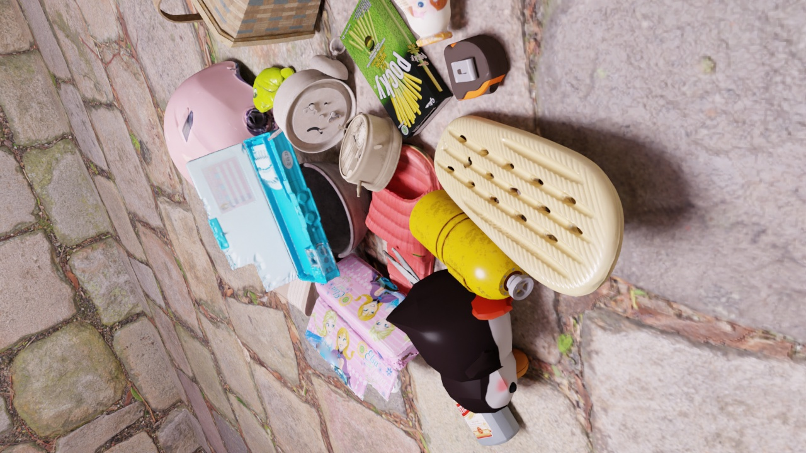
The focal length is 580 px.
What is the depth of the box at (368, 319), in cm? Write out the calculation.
Edge pixels: (339, 273), (418, 353)
True span parallel to the image plane ≈ 16.0 cm
Apparent span = √((418 − 339)² + (353 − 273)²) = 112 px
Distance from the camera = focal length × true span ÷ apparent span = 580 × 16.0 ÷ 112 = 82.9 cm
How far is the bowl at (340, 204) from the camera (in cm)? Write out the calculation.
Edge pixels: (314, 162), (349, 254)
True span parallel to the image plane ≈ 14.3 cm
Apparent span = √((349 − 314)² + (254 − 162)²) = 98 px
Distance from the camera = focal length × true span ÷ apparent span = 580 × 14.3 ÷ 98 = 84.6 cm
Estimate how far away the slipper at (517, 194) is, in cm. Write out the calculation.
Edge pixels: (452, 120), (614, 267)
True span parallel to the image plane ≈ 20.8 cm
Apparent span = √((614 − 452)² + (267 − 120)²) = 219 px
Distance from the camera = focal length × true span ÷ apparent span = 580 × 20.8 ÷ 219 = 55.1 cm
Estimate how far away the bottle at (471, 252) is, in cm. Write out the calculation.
Edge pixels: (419, 199), (519, 300)
True span parallel to the image plane ≈ 15.3 cm
Apparent span = √((519 − 419)² + (300 − 199)²) = 142 px
Distance from the camera = focal length × true span ÷ apparent span = 580 × 15.3 ÷ 142 = 62.5 cm
